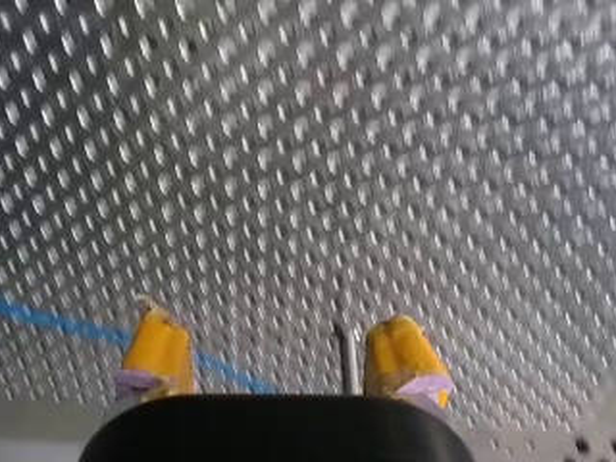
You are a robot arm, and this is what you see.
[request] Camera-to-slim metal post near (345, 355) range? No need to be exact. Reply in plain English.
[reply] Its depth is about 41 centimetres.
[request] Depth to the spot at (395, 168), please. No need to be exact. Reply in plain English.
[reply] 34 centimetres, roughly.
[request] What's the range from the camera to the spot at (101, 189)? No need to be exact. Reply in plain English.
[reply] Estimated at 35 centimetres.
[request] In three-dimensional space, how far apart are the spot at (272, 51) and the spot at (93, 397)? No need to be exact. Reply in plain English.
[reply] It's about 33 centimetres.
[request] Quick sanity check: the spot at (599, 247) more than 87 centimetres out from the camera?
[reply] no
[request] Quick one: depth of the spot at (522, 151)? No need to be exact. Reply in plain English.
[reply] Somewhere near 33 centimetres.
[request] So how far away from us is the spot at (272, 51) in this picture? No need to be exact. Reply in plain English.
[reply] 30 centimetres, roughly.
